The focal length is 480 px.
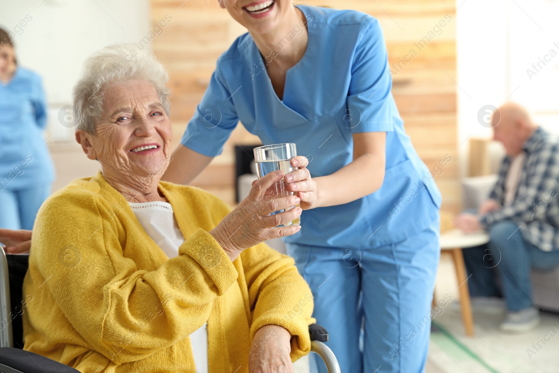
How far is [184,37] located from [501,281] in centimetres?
281

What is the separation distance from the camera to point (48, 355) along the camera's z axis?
3.34ft

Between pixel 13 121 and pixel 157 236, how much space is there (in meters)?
2.21

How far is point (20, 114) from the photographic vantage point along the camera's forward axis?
114 inches

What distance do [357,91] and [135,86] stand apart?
536 mm

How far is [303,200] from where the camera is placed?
0.93 metres

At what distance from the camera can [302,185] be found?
0.90 meters

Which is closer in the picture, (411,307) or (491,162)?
(411,307)

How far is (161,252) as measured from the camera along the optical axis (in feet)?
3.59

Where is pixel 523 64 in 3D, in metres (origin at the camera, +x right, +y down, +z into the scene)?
(2.04, -1.02, 4.06)

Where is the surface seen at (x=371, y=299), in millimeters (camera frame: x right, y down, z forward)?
(242, 297, 1275)

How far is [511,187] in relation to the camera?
120 inches

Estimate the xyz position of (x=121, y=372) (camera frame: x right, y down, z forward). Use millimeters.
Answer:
(-319, 374, 975)

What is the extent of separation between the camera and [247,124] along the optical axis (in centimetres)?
136

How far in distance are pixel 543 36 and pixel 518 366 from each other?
2.88 meters

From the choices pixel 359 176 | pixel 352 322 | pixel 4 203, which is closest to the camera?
pixel 359 176

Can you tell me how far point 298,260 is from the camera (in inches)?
53.2

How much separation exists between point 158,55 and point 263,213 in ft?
10.4

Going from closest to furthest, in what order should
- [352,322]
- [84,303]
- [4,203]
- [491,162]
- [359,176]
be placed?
[84,303] < [359,176] < [352,322] < [4,203] < [491,162]

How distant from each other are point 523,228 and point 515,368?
84 cm

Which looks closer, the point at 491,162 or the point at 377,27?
the point at 377,27

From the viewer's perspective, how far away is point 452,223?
3.23 m

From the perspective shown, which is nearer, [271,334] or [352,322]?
[271,334]
